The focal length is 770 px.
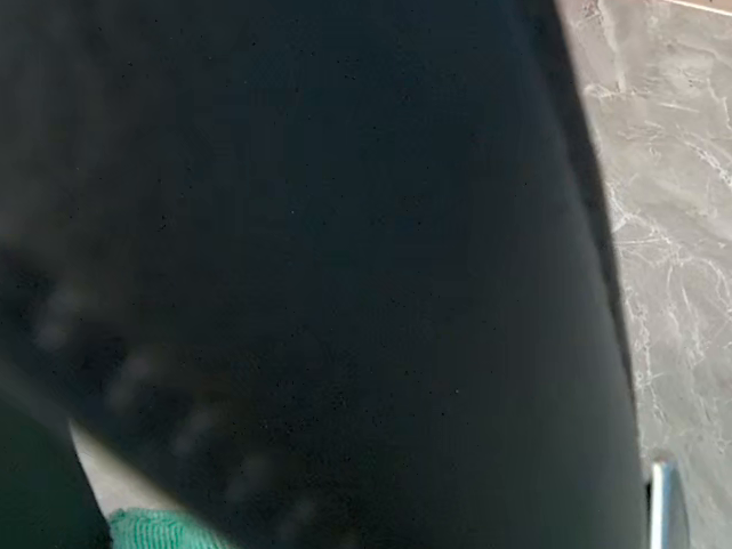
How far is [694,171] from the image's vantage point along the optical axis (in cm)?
47.1

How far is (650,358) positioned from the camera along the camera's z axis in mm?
414

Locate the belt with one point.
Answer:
(171,89)

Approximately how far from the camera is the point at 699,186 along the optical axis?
462 mm

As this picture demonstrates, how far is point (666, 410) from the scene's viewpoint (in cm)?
39.4
